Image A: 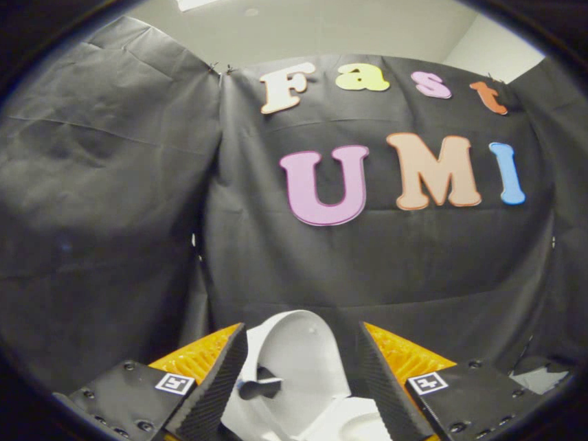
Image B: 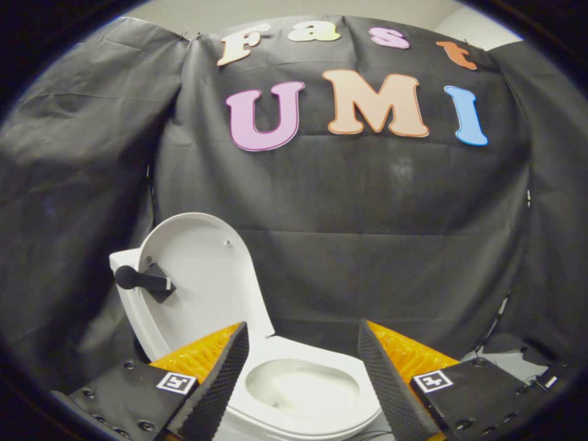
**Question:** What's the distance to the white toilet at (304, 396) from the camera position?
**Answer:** Around 35.1cm.

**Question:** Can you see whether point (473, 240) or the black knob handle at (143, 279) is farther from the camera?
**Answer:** Point (473, 240) sits farther back.

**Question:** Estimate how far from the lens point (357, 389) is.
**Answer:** It's 31.6cm away.

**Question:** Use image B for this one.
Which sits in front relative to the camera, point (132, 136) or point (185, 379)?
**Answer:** Looks like point (185, 379).

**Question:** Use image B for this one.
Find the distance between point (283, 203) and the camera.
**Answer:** Roughly 73.6cm from the viewpoint.

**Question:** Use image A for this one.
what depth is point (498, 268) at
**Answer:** It's roughly 54.7cm from the lens.

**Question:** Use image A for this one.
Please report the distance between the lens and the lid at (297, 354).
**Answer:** Roughly 43.8cm from the viewpoint.

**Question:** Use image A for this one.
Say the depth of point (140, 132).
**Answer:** The camera is 48.9cm from point (140, 132).

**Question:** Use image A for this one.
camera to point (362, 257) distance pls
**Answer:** Depth: 68.4cm.

